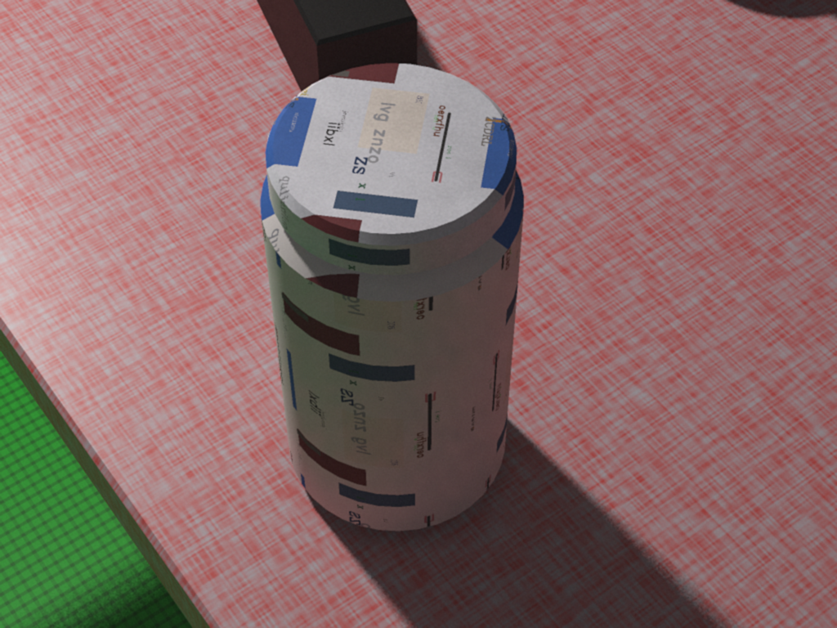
Operator: Can you tell how far the jar seen at 393,289 is from the camera (m)? Number only.
Robot: 0.381
Operator: Tell me how far into the scene the surface at 713,235 sits, measured from the camera. In m, please. Number only.
Robot: 0.551
Operator: From the camera's viewpoint, is the surface at 100,564 closer in than the surface at 259,273? Yes or no?
Robot: no
Operator: Work out how far the surface at 826,200 is from the camera's viewpoint. In m, please. Number only.
Robot: 0.561
Operator: What distance is the surface at 75,345 from the camera at (m)? Number only.
Robot: 0.520
Operator: Estimate the distance that separates the surface at 762,172 and the surface at 40,253. In m, please. Number only.
Robot: 0.264
